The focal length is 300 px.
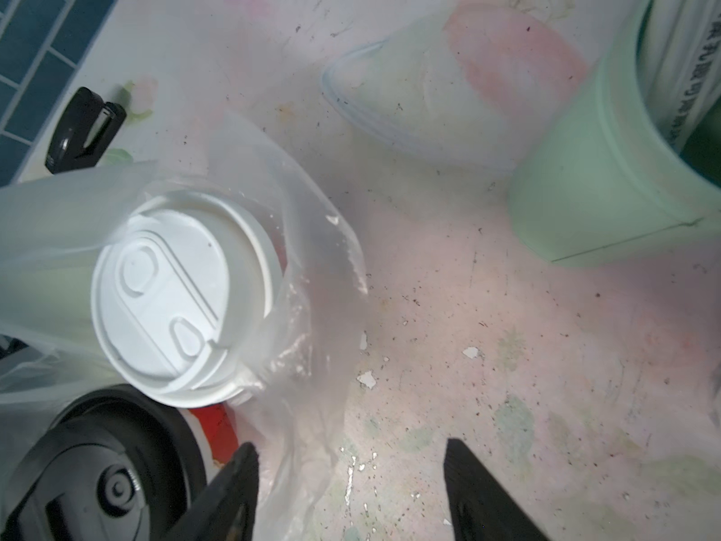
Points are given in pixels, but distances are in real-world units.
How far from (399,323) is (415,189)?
11.8cm

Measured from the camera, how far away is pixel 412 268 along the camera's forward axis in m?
0.287

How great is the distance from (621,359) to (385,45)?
1.102ft

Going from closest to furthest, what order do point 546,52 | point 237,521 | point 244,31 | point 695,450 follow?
point 237,521
point 695,450
point 546,52
point 244,31

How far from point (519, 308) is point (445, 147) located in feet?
0.492

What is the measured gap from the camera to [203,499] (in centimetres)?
6.7

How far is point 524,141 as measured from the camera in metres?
0.280

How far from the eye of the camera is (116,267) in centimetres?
14.7

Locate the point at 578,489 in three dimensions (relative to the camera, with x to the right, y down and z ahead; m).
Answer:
(0.174, 0.164, 0.249)

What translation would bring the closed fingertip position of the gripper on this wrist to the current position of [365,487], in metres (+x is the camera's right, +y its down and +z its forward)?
(0.009, 0.134, 0.183)

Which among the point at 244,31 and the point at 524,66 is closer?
the point at 524,66

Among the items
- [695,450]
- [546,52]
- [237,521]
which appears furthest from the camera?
[546,52]

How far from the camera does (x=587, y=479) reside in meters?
0.249

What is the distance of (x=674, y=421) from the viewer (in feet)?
0.796

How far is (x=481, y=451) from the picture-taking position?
26.3 centimetres

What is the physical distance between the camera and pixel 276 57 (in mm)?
334

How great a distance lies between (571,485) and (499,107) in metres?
0.305

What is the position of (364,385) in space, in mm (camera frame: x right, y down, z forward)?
(3, 102, 285)

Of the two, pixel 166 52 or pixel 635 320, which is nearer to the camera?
pixel 635 320

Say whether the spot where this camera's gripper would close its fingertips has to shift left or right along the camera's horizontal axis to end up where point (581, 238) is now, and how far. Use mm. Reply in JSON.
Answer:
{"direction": "right", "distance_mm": 145}

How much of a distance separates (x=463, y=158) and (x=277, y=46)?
0.765ft

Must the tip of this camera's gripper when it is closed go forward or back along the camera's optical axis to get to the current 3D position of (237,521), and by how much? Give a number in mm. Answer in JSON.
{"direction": "back", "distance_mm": 18}

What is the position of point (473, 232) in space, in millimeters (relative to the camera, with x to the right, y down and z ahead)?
(100, -31, 280)

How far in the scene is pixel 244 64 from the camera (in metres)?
0.340

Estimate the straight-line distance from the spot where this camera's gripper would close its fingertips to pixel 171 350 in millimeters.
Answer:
104

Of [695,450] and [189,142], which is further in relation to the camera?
[189,142]

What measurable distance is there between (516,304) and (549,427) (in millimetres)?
96
